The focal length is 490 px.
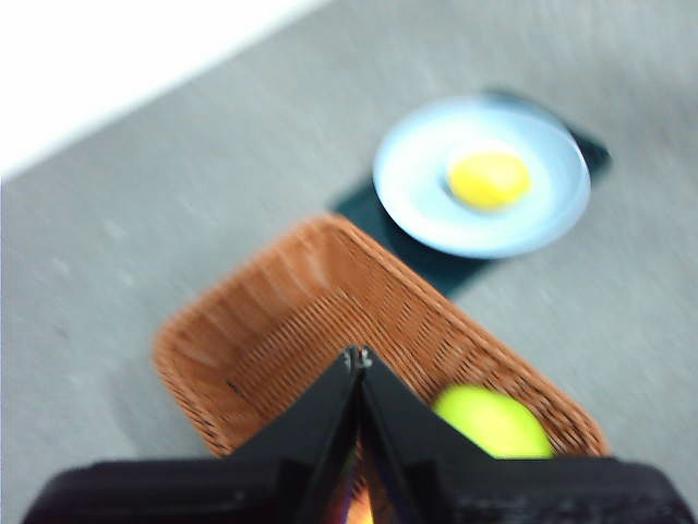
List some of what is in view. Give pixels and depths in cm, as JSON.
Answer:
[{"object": "basket", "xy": [328, 296], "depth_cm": 45.9}, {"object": "plate", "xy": [545, 209], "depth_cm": 48.2}, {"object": "lemon", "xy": [490, 180], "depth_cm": 46.0}]

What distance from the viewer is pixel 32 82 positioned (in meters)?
0.584

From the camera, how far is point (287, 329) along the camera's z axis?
443 mm

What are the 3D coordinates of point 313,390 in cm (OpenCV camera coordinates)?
(-0.9, 2.7, 10.3)

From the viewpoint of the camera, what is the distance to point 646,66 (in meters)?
0.587

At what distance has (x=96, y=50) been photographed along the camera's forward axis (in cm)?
61.0

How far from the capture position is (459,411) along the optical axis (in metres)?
0.312

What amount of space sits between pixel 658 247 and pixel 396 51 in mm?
411

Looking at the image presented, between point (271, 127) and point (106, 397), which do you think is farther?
point (271, 127)

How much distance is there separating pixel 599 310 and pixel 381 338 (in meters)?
0.187

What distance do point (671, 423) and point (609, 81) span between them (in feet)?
1.307

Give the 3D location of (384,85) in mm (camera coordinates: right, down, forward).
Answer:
(35, -226, 635)

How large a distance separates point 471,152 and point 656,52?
0.313 metres

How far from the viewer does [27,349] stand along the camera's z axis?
1.572 ft

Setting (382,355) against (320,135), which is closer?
(382,355)

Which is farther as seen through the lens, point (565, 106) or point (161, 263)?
point (565, 106)

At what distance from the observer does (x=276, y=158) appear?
1.923ft

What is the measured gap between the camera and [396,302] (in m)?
0.405
